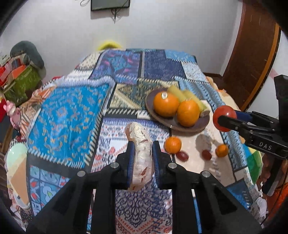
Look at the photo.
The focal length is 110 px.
Question: what is distance of the brown plate at x=191, y=128 to the camera
Report lengths in inches. Round it.
Answer: 10 inches

Question: what is distance of the long pale root vegetable at x=139, y=149 to the camera
Report lengths in inches. Round it.
Answer: 5 inches

Question: what is distance of the patterned tablecloth at x=68, y=115 to the camera
Report lengths in inches. Round it.
Answer: 9 inches

Question: what is distance of the point at x=228, y=58 to the camera
Report lengths in inches. Round it.
Answer: 57 inches

Question: what is distance of the point at x=184, y=94 to the camera
Report lengths in inches. Round it.
Answer: 13 inches

